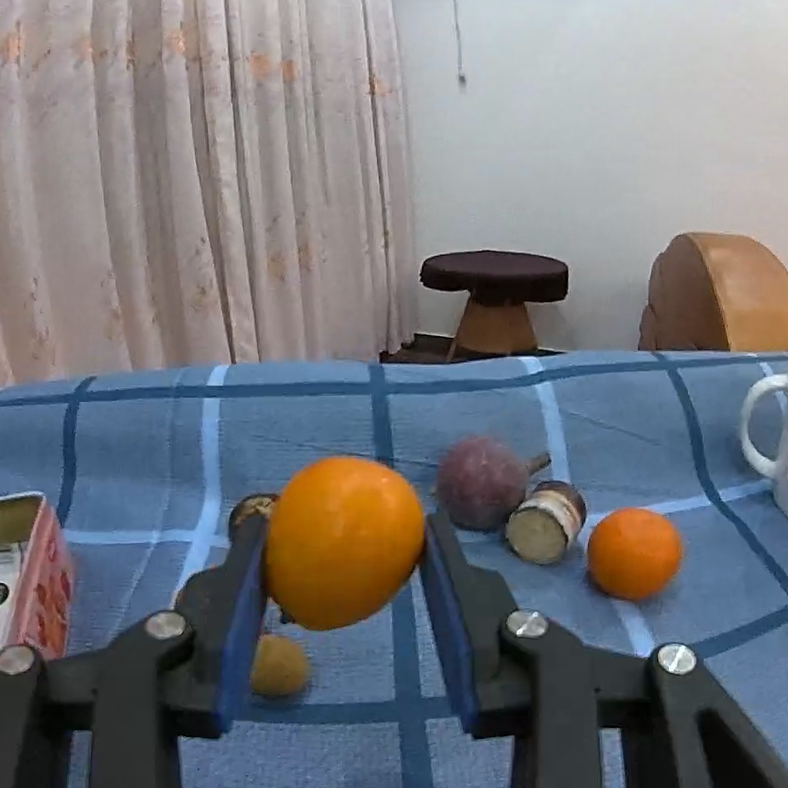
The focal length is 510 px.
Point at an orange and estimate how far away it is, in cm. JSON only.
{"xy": [345, 544], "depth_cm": 9.9}
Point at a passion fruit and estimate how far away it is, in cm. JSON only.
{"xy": [480, 494], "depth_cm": 24.3}
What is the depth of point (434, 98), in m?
2.16
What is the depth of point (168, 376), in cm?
33.6
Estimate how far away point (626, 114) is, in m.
1.76
